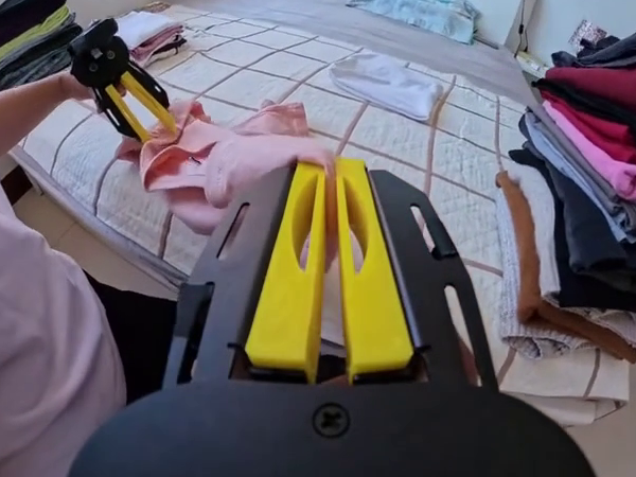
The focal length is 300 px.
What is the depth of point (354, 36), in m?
1.305
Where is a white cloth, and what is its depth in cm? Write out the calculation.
Pixel: (382, 81)
Edges: (335, 63), (437, 101)
Size in the image = √((437 − 335)² + (101 − 63)²) = 109 px
Real size ≈ 33.4 cm
Depth = focal length × real size ÷ size in the image = 300 × 33.4 ÷ 109 = 91.9 cm
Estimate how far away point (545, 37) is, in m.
1.926
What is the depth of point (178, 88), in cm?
73.4
